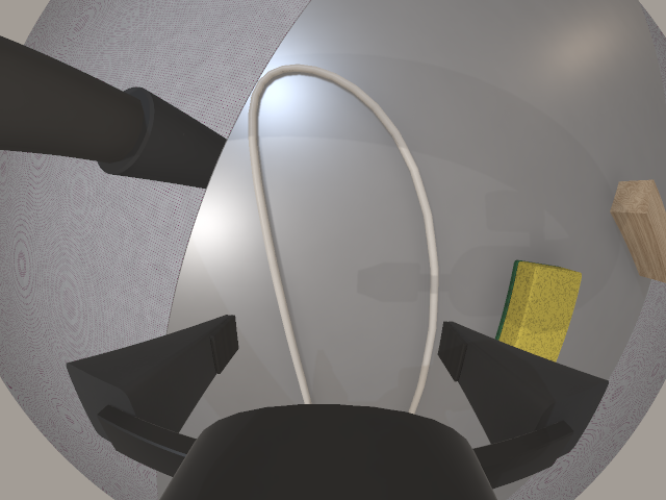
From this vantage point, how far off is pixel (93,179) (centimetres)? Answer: 95.4 centimetres.
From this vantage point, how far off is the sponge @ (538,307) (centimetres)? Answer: 17.2 centimetres.
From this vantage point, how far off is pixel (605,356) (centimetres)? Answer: 21.4 centimetres.
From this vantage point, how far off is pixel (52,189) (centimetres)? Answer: 96.6 centimetres.
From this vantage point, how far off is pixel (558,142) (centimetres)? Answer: 18.4 centimetres.
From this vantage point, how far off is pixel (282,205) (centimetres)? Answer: 20.2 centimetres.
